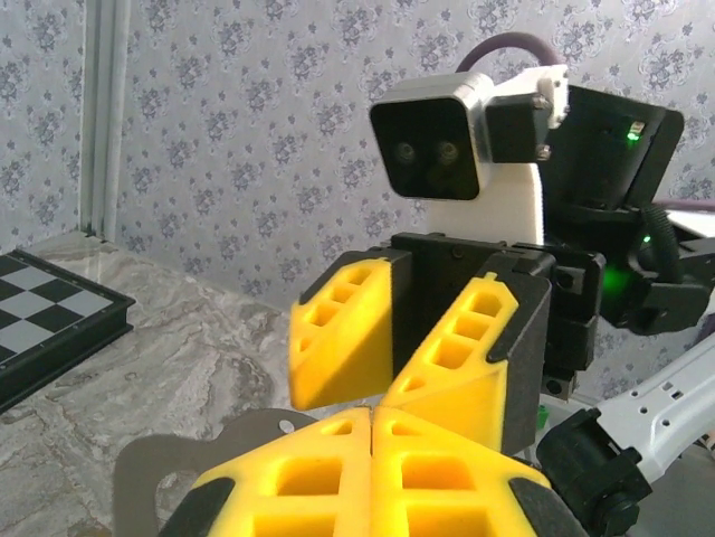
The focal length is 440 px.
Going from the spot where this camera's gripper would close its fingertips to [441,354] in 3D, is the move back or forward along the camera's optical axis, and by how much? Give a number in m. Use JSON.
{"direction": "forward", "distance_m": 0.038}

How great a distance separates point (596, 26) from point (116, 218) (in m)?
0.812

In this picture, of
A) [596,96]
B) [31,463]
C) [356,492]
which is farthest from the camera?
[31,463]

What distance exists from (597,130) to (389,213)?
0.493 metres

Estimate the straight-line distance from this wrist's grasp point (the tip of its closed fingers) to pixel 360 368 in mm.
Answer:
72

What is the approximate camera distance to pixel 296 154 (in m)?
0.688

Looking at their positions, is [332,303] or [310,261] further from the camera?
[310,261]

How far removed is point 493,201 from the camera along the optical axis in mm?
172

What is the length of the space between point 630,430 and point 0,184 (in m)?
0.808

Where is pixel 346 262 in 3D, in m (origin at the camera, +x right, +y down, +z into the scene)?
(-0.007, -0.003, 0.181)

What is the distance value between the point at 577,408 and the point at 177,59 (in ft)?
2.708

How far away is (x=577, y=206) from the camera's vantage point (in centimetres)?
21.9

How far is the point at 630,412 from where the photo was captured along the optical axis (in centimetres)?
38.9

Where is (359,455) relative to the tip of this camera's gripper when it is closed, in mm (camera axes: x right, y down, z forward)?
(-2, -5, -23)

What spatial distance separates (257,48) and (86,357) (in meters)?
0.476

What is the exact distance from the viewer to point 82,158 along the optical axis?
717 mm

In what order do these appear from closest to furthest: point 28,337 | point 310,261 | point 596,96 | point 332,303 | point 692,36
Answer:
point 332,303, point 596,96, point 28,337, point 692,36, point 310,261

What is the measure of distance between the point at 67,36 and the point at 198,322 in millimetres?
449

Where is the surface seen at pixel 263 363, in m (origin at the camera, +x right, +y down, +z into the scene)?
(-0.130, 0.122, 0.573)

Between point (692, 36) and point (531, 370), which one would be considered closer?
point (531, 370)

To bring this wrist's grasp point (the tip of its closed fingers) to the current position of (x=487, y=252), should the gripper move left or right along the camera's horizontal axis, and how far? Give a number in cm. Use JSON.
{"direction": "right", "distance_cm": 4.7}

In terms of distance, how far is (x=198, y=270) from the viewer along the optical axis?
796mm

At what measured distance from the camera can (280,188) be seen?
71.3 cm

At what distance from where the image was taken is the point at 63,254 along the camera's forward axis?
659 mm

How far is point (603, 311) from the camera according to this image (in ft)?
0.821

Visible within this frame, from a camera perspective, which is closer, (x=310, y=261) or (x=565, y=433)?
(x=565, y=433)

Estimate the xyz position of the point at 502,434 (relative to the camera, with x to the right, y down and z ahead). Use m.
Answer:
(0.040, 0.048, 0.126)
